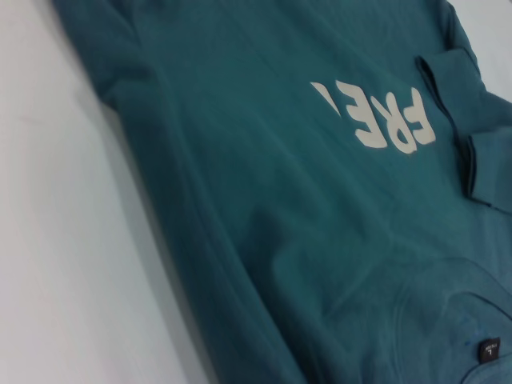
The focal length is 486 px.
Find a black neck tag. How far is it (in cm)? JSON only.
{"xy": [488, 350], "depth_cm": 31.2}
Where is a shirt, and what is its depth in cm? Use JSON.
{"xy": [264, 240], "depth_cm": 22.6}
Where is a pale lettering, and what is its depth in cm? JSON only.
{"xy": [374, 139], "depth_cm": 34.4}
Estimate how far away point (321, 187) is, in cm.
26.3
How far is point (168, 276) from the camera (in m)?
0.202
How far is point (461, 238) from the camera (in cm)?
36.0
